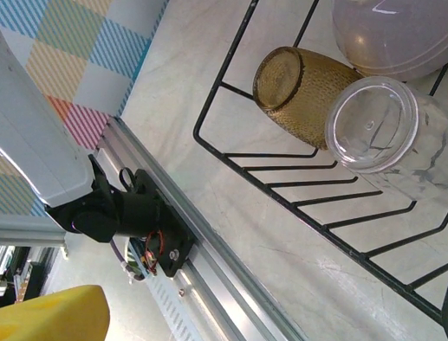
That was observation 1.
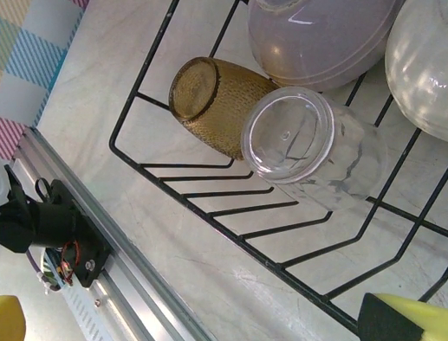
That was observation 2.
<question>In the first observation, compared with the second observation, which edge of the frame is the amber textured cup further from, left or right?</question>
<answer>left</answer>
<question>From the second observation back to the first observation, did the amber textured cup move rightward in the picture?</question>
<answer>yes</answer>
